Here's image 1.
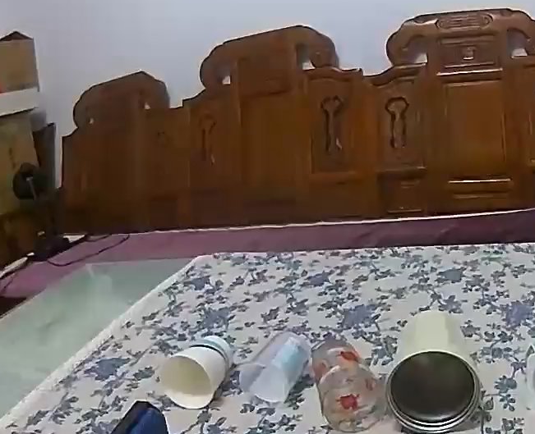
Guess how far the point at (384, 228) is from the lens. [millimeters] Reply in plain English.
The depth of the point at (384, 228) is 1441 mm.
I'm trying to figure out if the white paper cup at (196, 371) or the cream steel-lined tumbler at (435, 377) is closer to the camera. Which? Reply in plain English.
Of the two, the white paper cup at (196, 371) and the cream steel-lined tumbler at (435, 377), the one nearest the camera is the cream steel-lined tumbler.
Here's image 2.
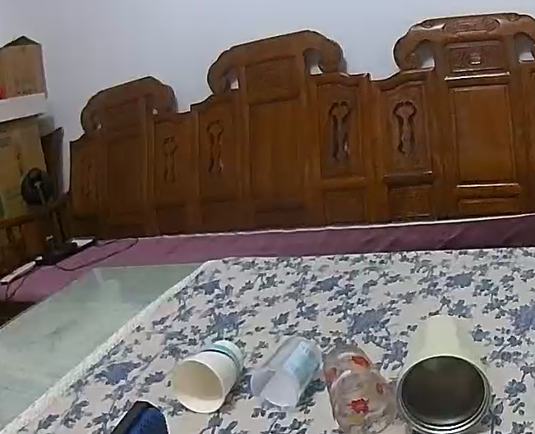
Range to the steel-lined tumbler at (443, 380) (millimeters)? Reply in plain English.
The distance from the camera to the steel-lined tumbler at (443, 380) is 459 mm.
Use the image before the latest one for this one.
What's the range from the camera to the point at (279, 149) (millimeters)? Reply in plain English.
The camera depth at the point at (279, 149) is 1751 mm.
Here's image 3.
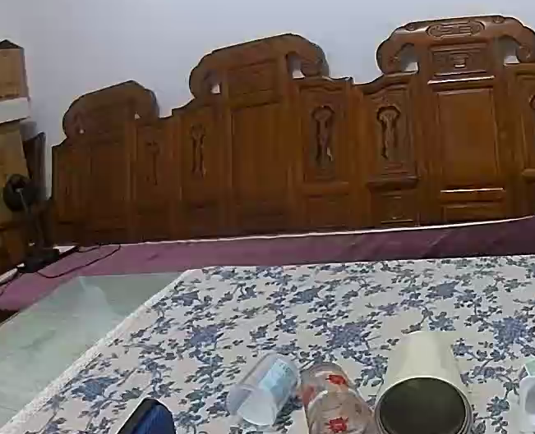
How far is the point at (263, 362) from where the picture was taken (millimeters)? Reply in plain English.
Relative to the camera, the point at (263, 362) sits at a depth of 562 mm.
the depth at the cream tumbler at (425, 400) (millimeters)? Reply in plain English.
In this image, the depth of the cream tumbler at (425, 400) is roughly 447 mm.
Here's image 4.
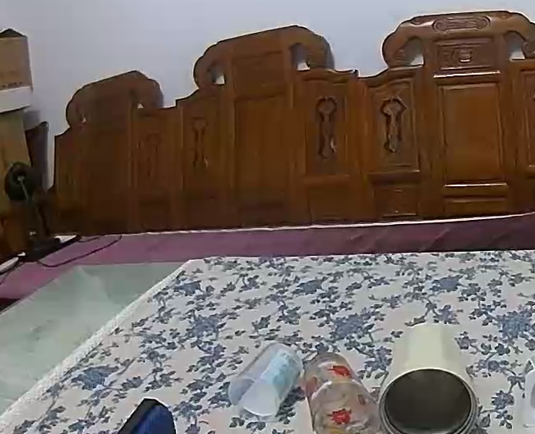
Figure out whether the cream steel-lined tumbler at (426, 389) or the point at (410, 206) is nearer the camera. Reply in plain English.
The point at (410, 206) and the cream steel-lined tumbler at (426, 389) differ in depth, and the closer of them is the cream steel-lined tumbler at (426, 389).
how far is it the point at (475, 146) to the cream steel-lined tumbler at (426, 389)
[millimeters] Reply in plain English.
The direct distance between the point at (475, 146) and the cream steel-lined tumbler at (426, 389) works out to 1178 mm.
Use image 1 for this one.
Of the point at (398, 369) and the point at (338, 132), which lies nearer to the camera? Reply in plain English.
Between the point at (338, 132) and the point at (398, 369), the nearer to the camera turns out to be the point at (398, 369).
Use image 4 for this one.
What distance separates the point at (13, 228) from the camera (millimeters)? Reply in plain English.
The camera depth at the point at (13, 228) is 1962 mm.
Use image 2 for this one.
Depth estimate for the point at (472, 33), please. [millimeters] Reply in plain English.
Seen from the camera, the point at (472, 33) lies at a depth of 1442 mm.
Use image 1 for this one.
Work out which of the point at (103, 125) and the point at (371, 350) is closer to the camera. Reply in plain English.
Checking the point at (103, 125) against the point at (371, 350), the one with less depth is the point at (371, 350).
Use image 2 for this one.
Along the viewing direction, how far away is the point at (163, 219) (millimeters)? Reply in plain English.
The point at (163, 219) has a depth from the camera of 2003 mm.
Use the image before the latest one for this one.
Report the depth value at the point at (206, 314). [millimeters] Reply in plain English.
From the lens, the point at (206, 314) is about 861 mm away.
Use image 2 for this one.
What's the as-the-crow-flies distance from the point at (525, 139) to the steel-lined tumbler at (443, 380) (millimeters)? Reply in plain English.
In the real scene, the point at (525, 139) and the steel-lined tumbler at (443, 380) are separated by 1194 mm, point to point.
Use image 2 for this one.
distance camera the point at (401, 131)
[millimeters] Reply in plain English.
Looking through the camera, the point at (401, 131) is about 1578 mm away.
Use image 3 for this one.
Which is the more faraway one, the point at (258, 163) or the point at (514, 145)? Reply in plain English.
In terms of distance to the camera, between the point at (258, 163) and the point at (514, 145) the larger belongs to the point at (258, 163).
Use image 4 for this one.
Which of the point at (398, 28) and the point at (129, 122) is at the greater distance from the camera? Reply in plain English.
Ranking the point at (398, 28) and the point at (129, 122) by depth, the farther comes out as the point at (129, 122).
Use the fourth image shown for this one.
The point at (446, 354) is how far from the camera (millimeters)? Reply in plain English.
The camera is separated from the point at (446, 354) by 438 mm.
